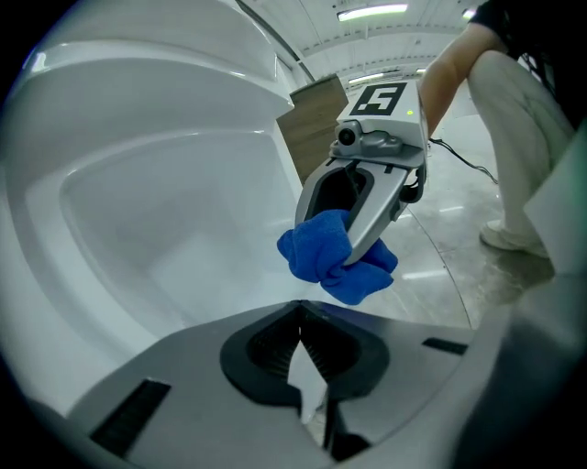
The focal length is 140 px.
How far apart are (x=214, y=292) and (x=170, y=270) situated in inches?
3.72

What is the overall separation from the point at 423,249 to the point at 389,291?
0.18 m

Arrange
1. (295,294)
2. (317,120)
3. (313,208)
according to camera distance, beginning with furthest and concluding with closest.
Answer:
1. (317,120)
2. (295,294)
3. (313,208)

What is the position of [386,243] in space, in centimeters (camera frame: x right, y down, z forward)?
(29.5, 2.9, 39.5)

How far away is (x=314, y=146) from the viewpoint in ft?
2.32

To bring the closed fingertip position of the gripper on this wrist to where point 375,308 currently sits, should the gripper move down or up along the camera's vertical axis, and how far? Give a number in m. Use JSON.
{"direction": "down", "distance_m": 0.104}

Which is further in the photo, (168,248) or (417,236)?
(417,236)

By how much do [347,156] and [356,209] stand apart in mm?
73

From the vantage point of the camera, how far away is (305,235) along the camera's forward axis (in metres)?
0.09

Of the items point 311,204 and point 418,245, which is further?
point 418,245

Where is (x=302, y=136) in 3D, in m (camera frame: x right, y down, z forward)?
(0.044, -0.562, 0.692)

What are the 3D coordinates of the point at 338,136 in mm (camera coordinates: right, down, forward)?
(46, -103, 123)

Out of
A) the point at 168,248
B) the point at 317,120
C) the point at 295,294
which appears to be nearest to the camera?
the point at 168,248

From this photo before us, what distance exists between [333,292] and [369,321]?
0.147 feet

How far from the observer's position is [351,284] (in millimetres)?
105

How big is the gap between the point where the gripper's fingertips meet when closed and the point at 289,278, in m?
0.21

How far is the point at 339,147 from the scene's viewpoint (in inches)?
5.21

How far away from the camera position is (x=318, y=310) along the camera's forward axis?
0.08m

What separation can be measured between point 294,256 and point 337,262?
0.03m

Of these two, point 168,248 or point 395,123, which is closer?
point 395,123

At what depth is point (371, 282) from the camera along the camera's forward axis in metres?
0.11

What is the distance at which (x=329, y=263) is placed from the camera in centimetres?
9.0

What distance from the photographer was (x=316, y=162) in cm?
75.9

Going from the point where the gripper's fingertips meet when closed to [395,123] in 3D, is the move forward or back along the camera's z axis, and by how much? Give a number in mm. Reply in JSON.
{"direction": "back", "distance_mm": 27}

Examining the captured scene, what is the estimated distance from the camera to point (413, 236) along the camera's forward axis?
0.37 metres

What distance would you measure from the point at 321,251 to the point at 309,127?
32.61 inches

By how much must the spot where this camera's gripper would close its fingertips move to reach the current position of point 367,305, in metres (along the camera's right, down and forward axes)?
(0.151, 0.103, 0.153)
